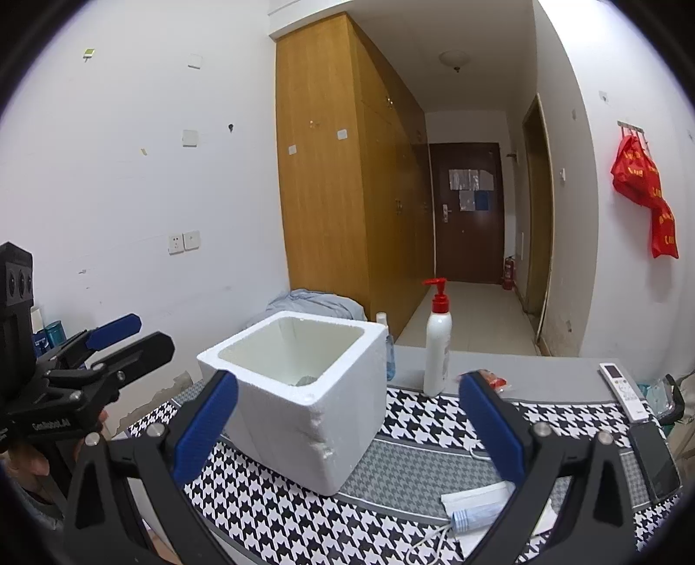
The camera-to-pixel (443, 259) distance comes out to 146.7 inches.
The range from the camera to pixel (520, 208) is 105.6 inches.
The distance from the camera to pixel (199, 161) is 41.9 inches.
